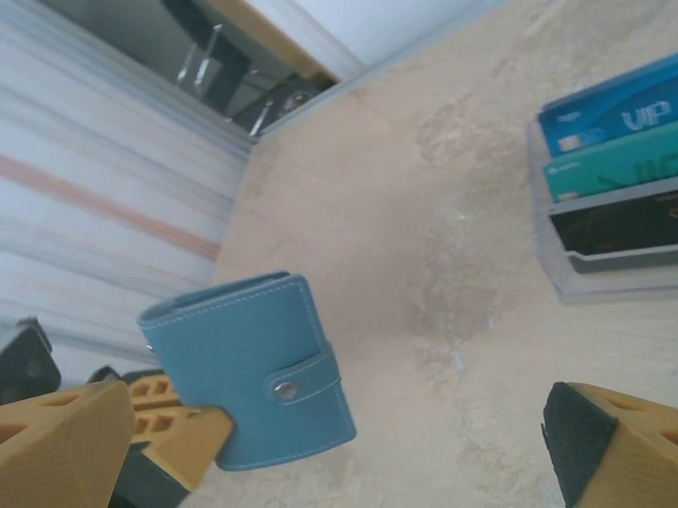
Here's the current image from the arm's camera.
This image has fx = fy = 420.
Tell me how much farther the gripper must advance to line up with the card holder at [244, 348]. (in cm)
8.2

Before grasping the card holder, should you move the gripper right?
no

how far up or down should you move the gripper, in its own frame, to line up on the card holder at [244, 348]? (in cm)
down by 5.4

